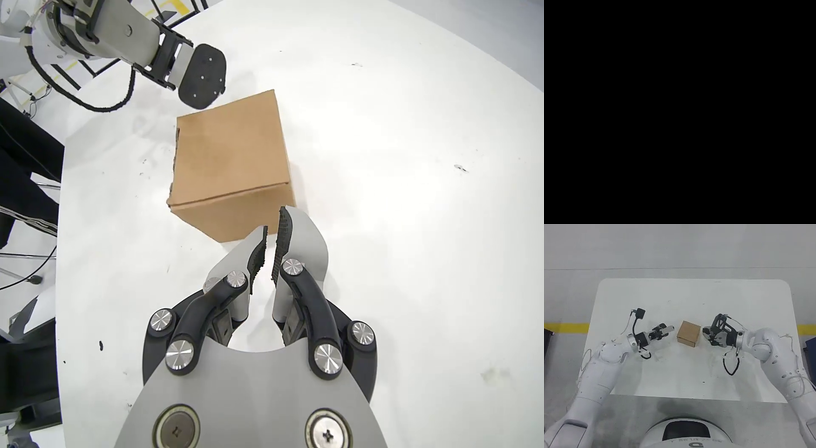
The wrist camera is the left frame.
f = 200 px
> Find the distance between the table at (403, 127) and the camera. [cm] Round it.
About 20 cm
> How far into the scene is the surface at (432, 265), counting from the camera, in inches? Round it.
About 6 in
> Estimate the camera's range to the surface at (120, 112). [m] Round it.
About 0.34 m
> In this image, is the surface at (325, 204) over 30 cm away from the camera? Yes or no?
No
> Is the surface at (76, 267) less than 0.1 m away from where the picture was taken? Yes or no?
No
